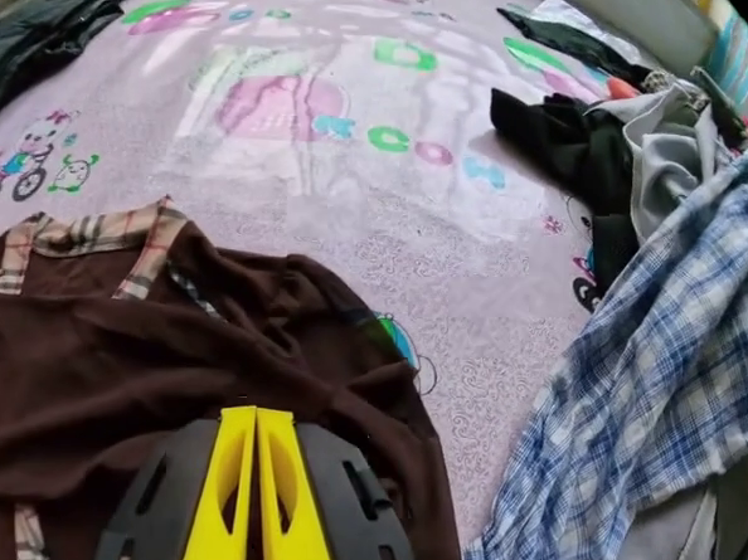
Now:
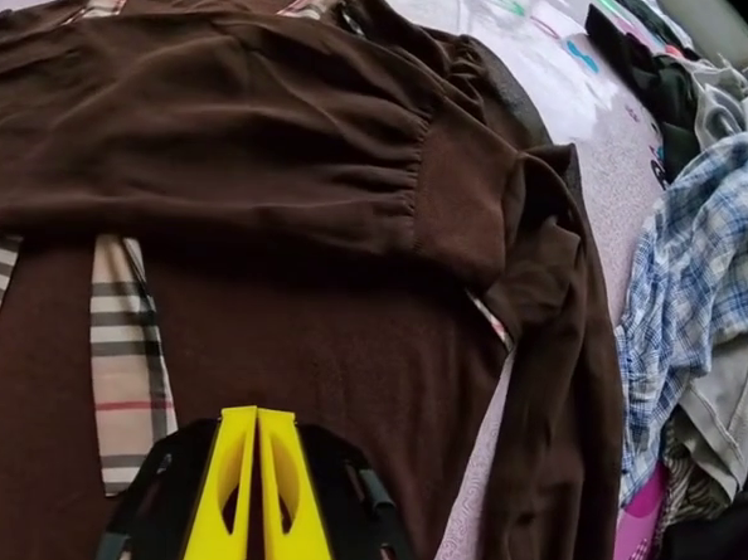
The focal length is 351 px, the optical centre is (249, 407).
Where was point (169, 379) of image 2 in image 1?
out of view
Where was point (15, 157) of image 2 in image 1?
out of view
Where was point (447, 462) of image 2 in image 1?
out of view
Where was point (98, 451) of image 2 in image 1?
out of view
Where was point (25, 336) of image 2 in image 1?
out of view
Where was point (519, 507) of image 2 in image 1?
out of view
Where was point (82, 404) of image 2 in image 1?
out of view
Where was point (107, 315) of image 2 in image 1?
out of view
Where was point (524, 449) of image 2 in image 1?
out of view
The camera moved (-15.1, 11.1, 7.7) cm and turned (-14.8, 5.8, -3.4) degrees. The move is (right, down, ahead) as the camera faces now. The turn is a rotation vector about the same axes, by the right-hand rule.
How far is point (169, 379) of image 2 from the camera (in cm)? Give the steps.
Match in image 1: out of view, so can't triangulate
Depth ≈ 20.1 cm
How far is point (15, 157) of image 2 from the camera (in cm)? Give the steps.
Match in image 1: out of view, so can't triangulate
Depth ≈ 19.1 cm
